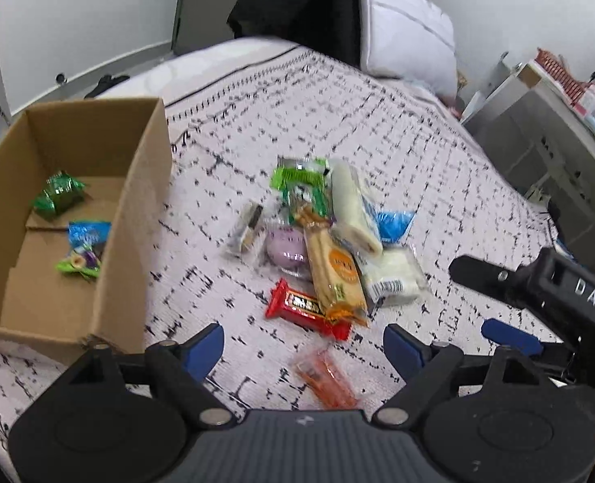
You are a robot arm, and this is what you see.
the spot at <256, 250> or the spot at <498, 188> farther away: the spot at <498, 188>
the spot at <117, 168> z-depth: 0.250 metres
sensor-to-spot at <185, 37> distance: 1.183 metres
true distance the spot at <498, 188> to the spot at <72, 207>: 0.600 metres
